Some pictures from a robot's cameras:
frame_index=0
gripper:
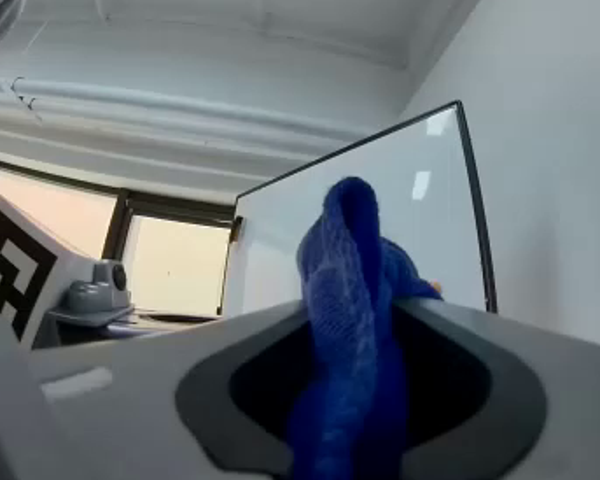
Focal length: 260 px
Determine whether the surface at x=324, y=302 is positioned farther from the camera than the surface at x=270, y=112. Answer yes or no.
No
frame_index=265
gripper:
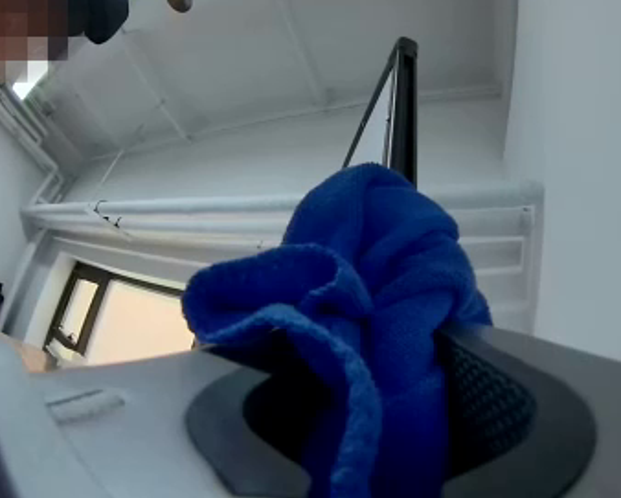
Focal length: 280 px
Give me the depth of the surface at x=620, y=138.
10.6 inches
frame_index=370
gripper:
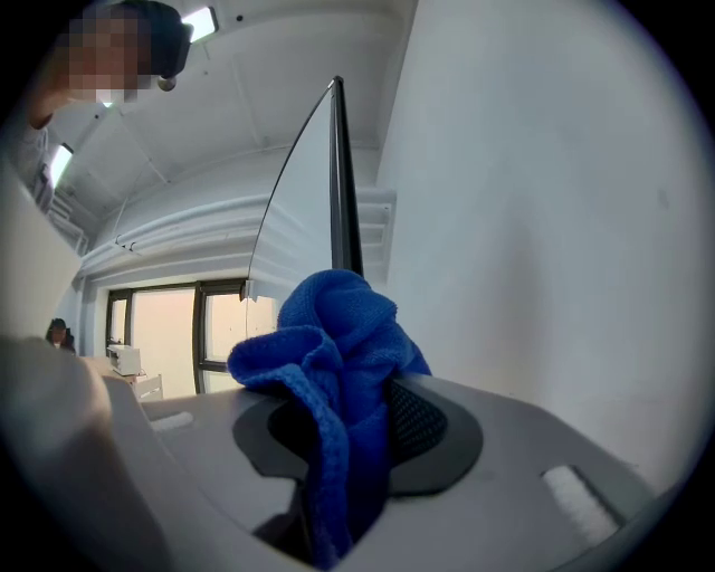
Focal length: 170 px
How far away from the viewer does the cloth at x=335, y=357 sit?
3.4 inches
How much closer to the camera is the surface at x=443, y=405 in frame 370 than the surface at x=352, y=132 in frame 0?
48.3 inches
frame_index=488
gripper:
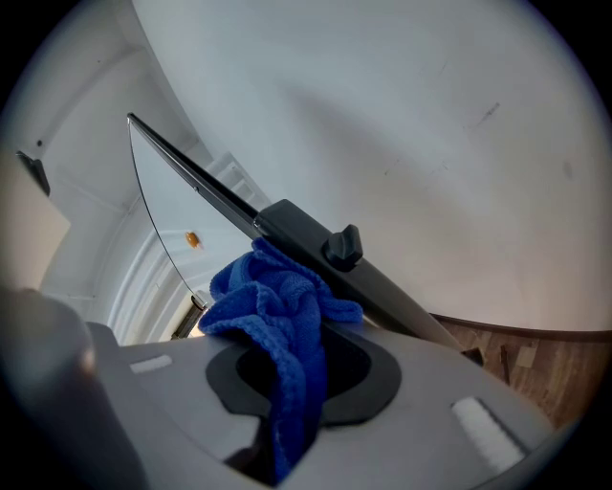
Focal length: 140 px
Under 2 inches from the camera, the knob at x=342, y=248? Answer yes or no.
No
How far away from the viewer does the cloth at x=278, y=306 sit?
3.3 inches
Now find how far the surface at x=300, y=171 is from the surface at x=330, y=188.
6.4 inches
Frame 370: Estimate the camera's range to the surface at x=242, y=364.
3.0 inches
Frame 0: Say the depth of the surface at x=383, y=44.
72.4 inches
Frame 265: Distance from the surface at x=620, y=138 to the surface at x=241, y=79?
96.6 inches
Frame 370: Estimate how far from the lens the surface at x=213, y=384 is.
51.9 inches
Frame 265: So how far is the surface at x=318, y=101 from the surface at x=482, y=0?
55.3 inches
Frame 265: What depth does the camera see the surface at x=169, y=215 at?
59.8 inches
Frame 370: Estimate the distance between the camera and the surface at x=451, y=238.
20.1 inches
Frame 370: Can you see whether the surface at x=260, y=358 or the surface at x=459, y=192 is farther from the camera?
The surface at x=459, y=192
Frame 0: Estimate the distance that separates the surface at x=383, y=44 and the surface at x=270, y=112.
60.3 inches
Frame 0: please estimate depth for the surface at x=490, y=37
29.6 inches
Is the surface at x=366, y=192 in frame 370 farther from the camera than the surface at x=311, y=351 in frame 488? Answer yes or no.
Yes
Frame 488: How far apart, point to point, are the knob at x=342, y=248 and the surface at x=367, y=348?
2.5 inches
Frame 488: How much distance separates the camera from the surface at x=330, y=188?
22.9 inches
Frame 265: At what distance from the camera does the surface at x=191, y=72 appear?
83.4 inches
